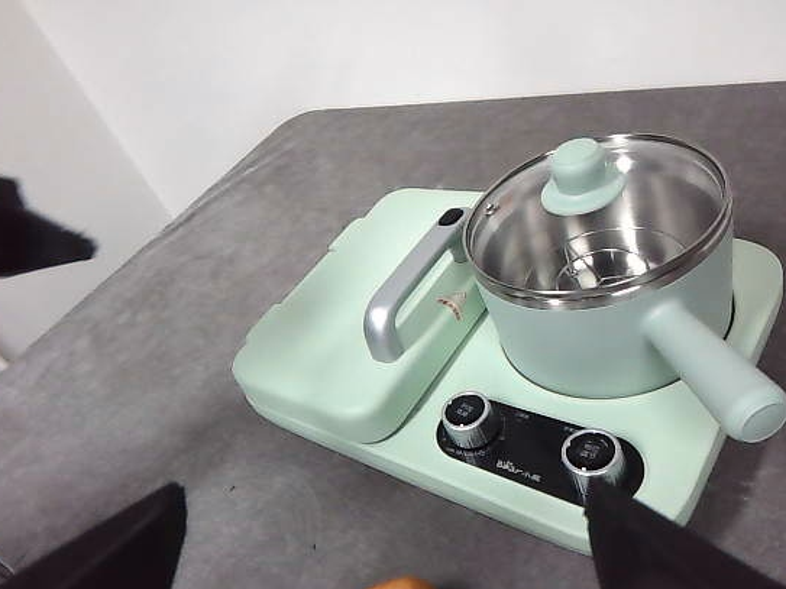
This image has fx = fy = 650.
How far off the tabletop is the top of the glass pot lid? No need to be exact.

It reaches 19 cm.

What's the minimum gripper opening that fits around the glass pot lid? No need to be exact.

10 cm wide.

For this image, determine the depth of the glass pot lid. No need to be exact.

It's 39 cm away.

